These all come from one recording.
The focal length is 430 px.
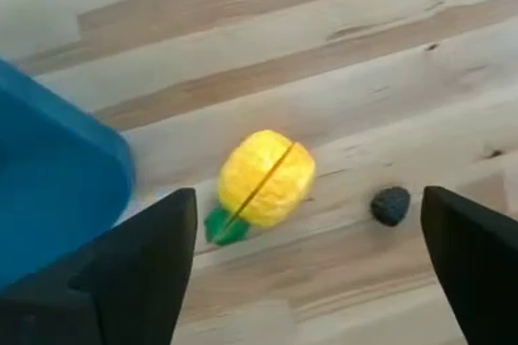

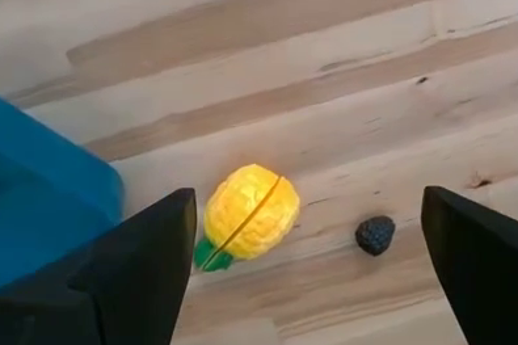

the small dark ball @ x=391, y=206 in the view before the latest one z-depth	27 cm.
